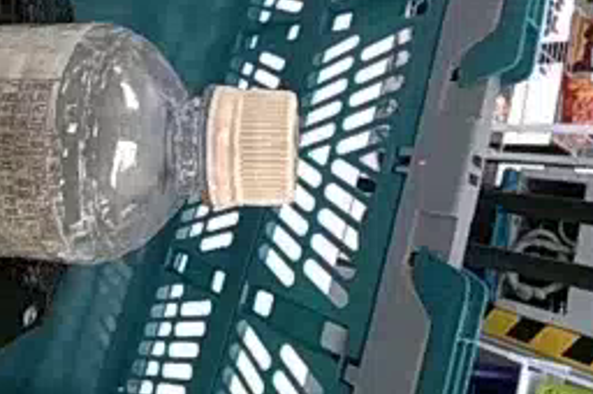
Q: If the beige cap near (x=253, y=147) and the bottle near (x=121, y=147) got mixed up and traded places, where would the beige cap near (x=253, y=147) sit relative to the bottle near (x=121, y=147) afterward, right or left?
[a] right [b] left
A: [b] left
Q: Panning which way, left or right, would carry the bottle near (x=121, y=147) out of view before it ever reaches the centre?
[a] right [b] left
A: [a] right
